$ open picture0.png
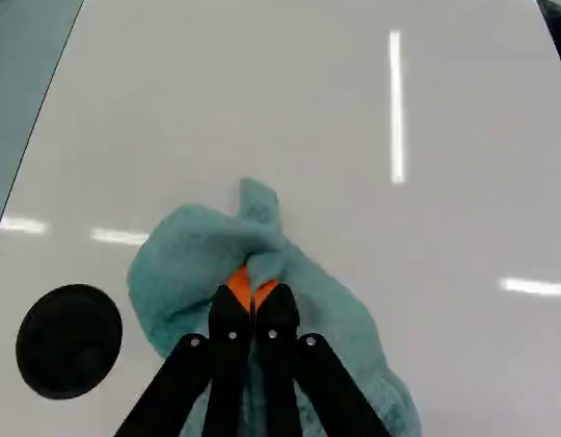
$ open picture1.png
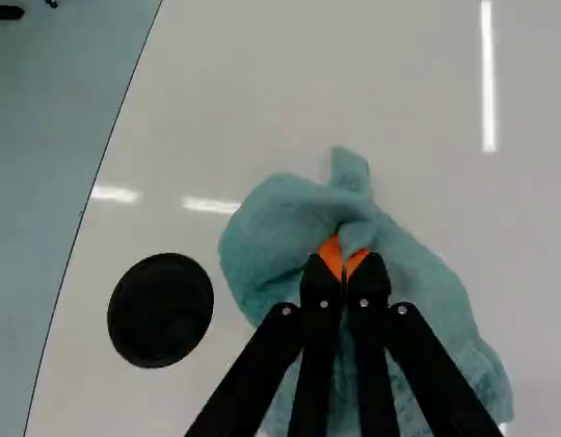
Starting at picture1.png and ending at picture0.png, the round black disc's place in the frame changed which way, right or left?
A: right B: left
B
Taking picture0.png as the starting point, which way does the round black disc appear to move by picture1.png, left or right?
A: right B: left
A
